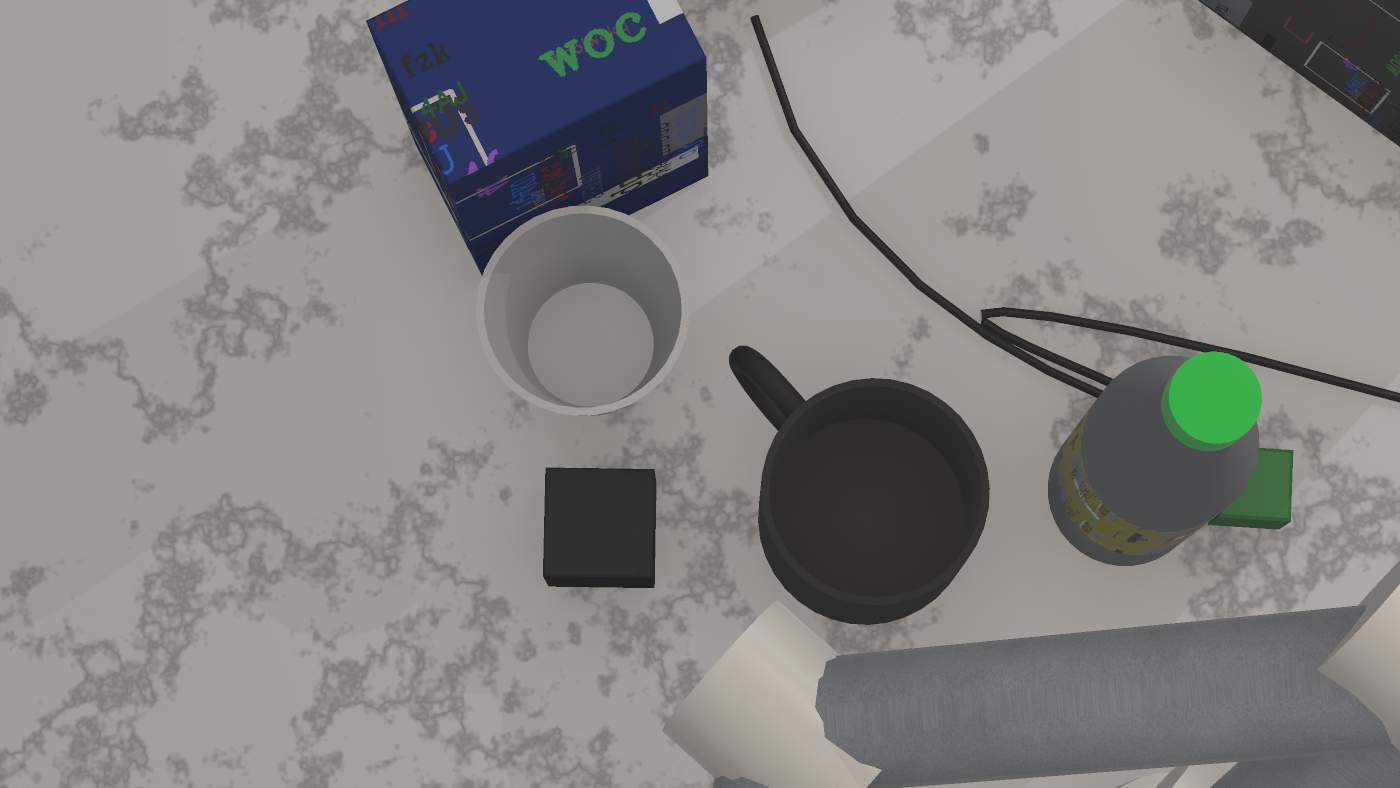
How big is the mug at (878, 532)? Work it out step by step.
Real size ≈ 9.4 cm
Endpoints: (851, 380), (894, 620)
Size in pixels = √((894 − 851)² + (620 − 380)²) = 244 px
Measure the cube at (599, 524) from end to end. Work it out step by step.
Real size ≈ 4.5 cm
Endpoints: (598, 586), (600, 468)
Size in pixels = √((600 − 598)² + (586 − 468)²) = 118 px
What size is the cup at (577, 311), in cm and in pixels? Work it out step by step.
Real size ≈ 7.9 cm
Endpoints: (476, 311), (688, 311)
Size in pixels = 688 − 476 = 212 px
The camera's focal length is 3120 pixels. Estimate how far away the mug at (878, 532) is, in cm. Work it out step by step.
Depth = focal length × real size / size in pixels = 3120 × 9.4 / 244 = 120.2 cm
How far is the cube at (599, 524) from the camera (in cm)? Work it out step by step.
Depth = focal length × real size / size in pixels = 3120 × 4.5 / 118 = 119.0 cm
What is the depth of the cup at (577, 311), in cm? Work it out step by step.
Depth = focal length × real size / size in pixels = 3120 × 7.9 / 212 = 116.3 cm
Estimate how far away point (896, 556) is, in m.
1.224
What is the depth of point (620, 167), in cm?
116.6
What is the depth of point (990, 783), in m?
1.213
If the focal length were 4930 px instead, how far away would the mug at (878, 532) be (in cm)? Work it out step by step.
Depth = focal length × real size / size in pixels = 4930 × 9.4 / 244 = 189.9 cm
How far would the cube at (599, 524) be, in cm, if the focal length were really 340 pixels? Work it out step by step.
Depth = focal length × real size / size in pixels = 340 × 4.5 / 118 = 13.0 cm
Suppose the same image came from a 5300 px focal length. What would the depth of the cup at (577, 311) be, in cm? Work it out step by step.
Depth = focal length × real size / size in pixels = 5300 × 7.9 / 212 = 197.5 cm
